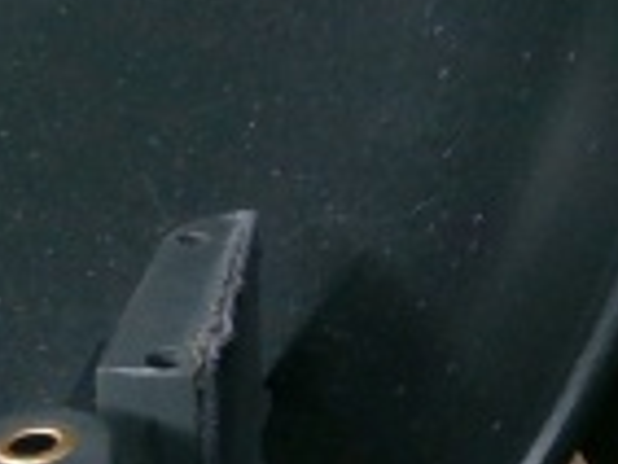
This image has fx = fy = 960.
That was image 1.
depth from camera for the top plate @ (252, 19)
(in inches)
The camera is 6.4 inches from the top plate @ (252, 19).
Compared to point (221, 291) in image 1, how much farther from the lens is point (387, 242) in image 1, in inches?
It's 0.9 inches farther away.
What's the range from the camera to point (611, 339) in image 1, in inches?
Close to 2.8 inches.
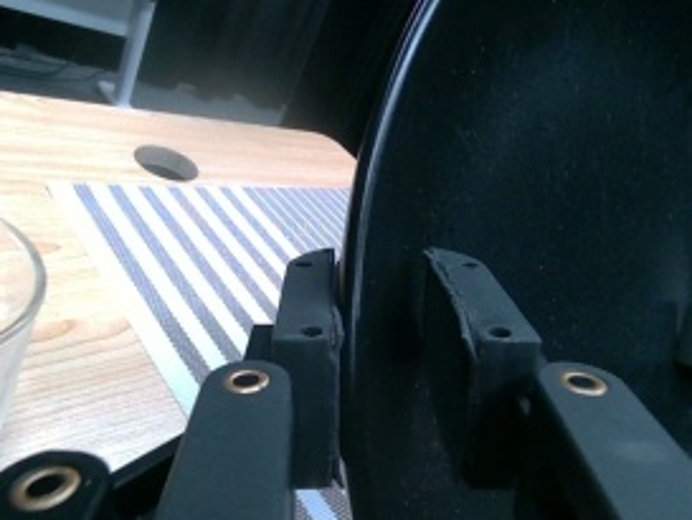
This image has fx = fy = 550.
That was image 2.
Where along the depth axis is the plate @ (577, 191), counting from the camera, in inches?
It's 6.9 inches away.
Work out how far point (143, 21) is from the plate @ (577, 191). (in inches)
That's roughly 73.2 inches.
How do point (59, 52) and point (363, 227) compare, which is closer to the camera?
That would be point (363, 227).
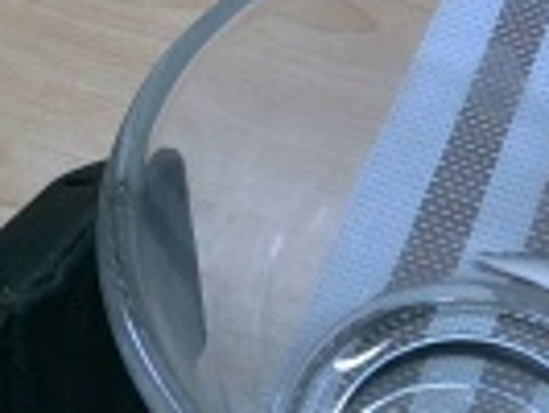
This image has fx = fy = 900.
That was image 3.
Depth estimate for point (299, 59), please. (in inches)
Somewhere near 3.6 inches.
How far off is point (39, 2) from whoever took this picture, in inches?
The depth is 8.6 inches.
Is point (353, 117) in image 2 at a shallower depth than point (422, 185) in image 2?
no
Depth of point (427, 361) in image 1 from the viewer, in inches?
Roughly 3.6 inches from the viewpoint.
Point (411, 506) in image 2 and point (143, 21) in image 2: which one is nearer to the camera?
Point (411, 506) in image 2 is closest.
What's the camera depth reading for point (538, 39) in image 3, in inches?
Point (538, 39) in image 3 sits about 3.6 inches away.
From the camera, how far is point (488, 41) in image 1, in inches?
It's roughly 4.1 inches from the lens.
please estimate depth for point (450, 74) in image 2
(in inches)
Point (450, 74) in image 2 sits about 5.0 inches away.
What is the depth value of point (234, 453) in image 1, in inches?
Roughly 3.2 inches.
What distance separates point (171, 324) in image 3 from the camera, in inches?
The depth is 3.1 inches.
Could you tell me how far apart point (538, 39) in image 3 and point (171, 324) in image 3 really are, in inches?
Looks like 1.9 inches.
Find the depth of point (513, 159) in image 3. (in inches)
About 4.3 inches from the camera.
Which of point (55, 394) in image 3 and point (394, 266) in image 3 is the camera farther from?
The more distant is point (394, 266) in image 3.
